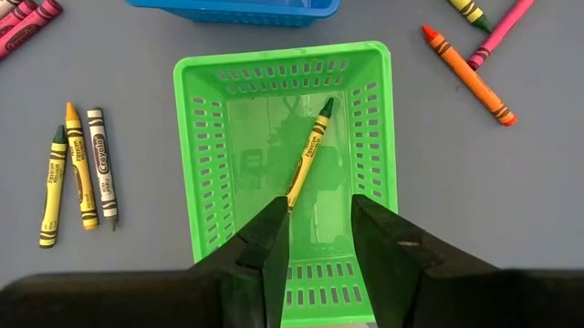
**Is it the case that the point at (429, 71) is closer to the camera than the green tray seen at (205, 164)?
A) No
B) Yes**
A

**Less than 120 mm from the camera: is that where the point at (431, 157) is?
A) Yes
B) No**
B

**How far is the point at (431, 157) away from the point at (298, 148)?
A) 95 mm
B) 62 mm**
A

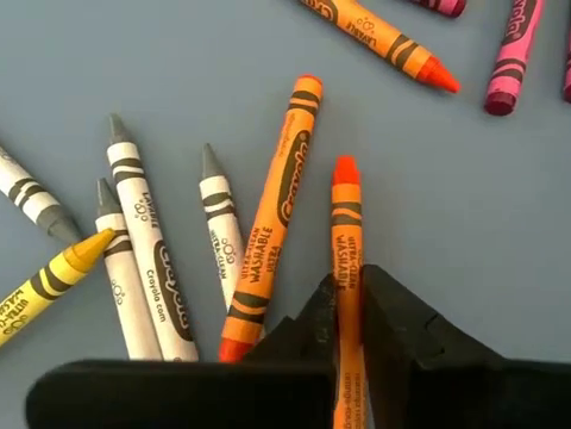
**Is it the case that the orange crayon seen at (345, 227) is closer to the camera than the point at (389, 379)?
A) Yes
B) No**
B

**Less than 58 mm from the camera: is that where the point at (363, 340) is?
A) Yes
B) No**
B

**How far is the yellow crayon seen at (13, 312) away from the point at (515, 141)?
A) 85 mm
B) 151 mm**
B

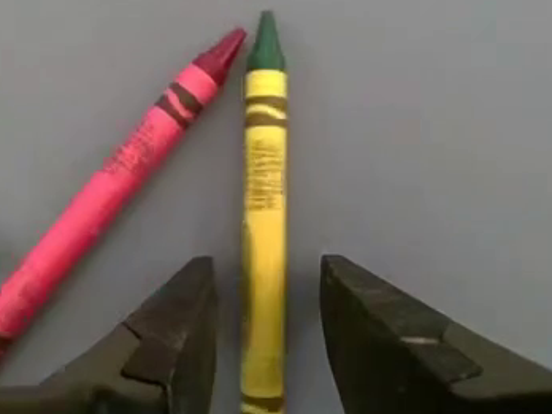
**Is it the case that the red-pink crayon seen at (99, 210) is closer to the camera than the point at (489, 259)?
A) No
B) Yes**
B

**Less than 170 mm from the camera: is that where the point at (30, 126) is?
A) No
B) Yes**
B

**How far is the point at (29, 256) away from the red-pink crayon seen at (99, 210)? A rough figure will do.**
17 mm.

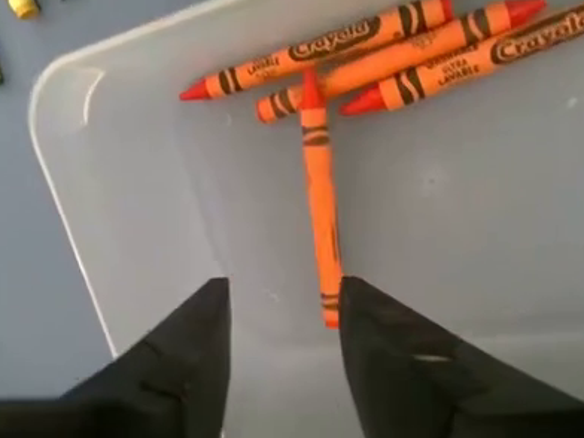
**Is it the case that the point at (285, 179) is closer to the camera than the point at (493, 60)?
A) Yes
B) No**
B

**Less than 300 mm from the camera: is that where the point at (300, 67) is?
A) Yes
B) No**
A

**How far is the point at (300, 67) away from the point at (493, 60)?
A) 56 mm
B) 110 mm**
A

